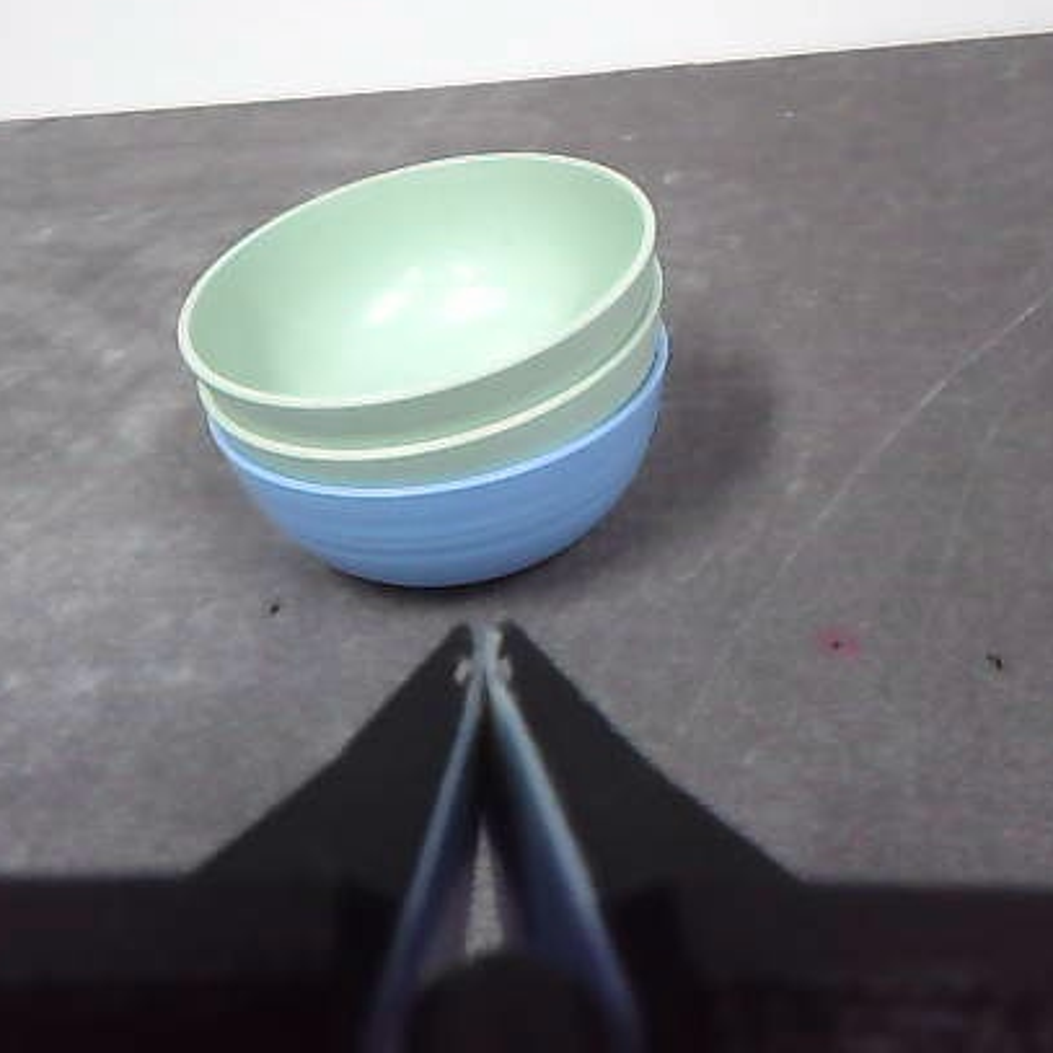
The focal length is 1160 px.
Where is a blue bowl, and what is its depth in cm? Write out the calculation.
Pixel: (474, 529)
Edges: (269, 519), (651, 438)
Apparent span = sqrt((651 - 269)**2 + (519 - 438)**2) = 390 px
Physical span ~ 10.6 cm
Distance from the camera = focal length * physical span / apparent span = 1160 * 10.6 / 390 = 31.5 cm
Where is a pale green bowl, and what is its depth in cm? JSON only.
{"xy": [417, 303], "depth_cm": 38.3}
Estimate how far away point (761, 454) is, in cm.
37.0
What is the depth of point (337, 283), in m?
0.37
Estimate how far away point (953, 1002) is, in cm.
5.3
